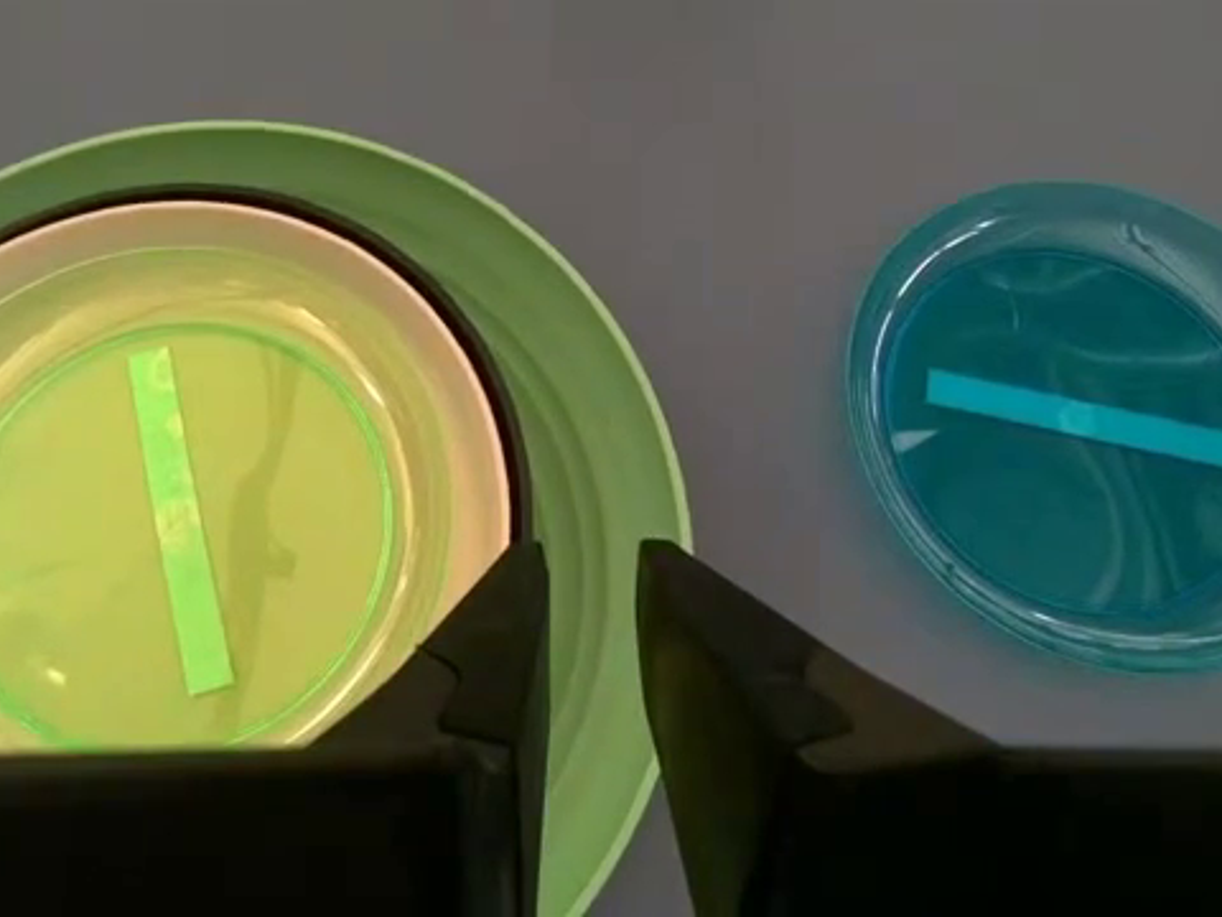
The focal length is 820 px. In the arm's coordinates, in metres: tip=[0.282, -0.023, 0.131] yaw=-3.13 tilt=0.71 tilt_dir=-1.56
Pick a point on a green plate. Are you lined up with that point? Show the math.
Green plate: pixel (607, 487)
Where the gripper would land if lowered straight down: (543, 684)
Error right in the image ≈ 0.019 m
Error up in the image ≈ 0.053 m
Image right, in the arm's axes = (cos(yaw), sin(yaw)) = (cos(-3.13), sin(-3.13)) = (-1.000, -0.012)
Image up, in the arm's axes = (-sin(yaw), cos(yaw)) = (0.012, -1.000)
Move = error right × image right + error up × image up = 0.019 × (-1.000, -0.012) + 0.053 × (0.012, -1.000) = (-0.018, -0.053) m
Goal = tip + move = (0.282, -0.023) + (-0.018, -0.053) = (0.264, -0.076) m
Length of the move = √((-0.018)² + (-0.053)²) = 0.056 m
Lined up (within 0.02 m)? 0.056 ≥ 0.02, so no
